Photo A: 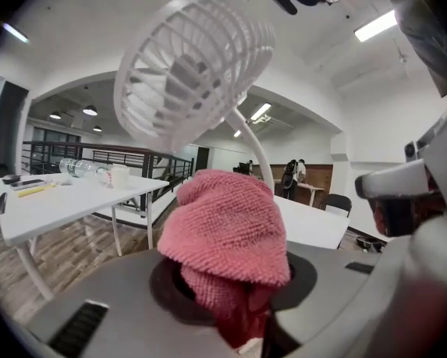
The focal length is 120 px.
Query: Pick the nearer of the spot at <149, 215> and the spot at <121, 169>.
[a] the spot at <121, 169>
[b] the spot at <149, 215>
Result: a
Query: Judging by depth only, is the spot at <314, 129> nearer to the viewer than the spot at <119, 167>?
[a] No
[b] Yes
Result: a
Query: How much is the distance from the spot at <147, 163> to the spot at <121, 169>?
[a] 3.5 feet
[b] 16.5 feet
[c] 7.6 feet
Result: a
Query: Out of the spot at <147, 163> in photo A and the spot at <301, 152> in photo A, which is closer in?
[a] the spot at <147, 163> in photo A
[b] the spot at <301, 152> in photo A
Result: a
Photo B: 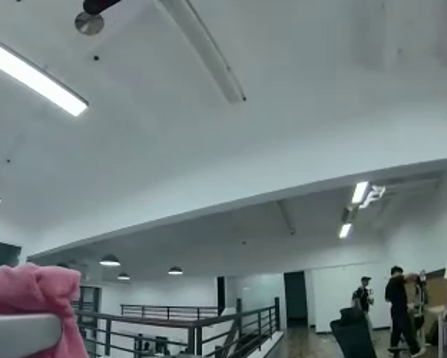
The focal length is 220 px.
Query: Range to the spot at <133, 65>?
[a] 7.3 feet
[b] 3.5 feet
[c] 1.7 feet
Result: a
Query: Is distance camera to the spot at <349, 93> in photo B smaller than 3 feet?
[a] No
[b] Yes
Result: a
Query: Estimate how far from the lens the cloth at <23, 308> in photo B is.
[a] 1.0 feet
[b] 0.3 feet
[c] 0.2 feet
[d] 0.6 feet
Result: b
